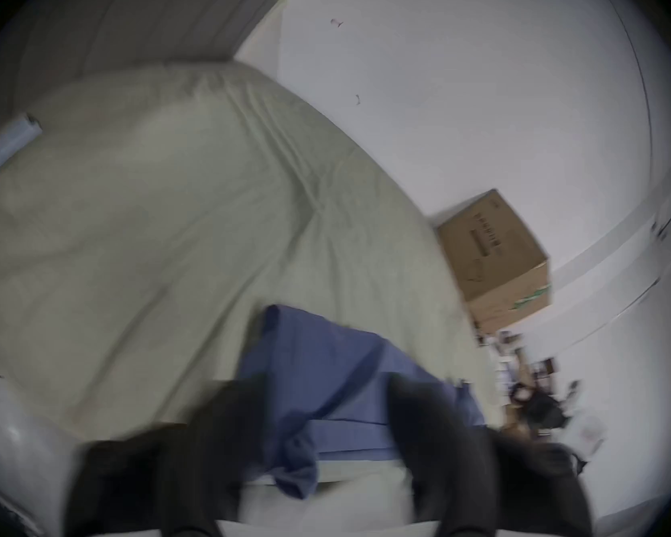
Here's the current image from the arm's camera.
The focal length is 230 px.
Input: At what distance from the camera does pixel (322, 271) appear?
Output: About 31.2 cm
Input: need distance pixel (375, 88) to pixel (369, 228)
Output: About 79.8 cm
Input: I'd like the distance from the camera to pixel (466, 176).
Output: About 112.9 cm
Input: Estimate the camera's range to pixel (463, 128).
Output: About 92.0 cm
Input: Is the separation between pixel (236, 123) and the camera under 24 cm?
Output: Nope
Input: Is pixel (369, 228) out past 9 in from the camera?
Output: Yep
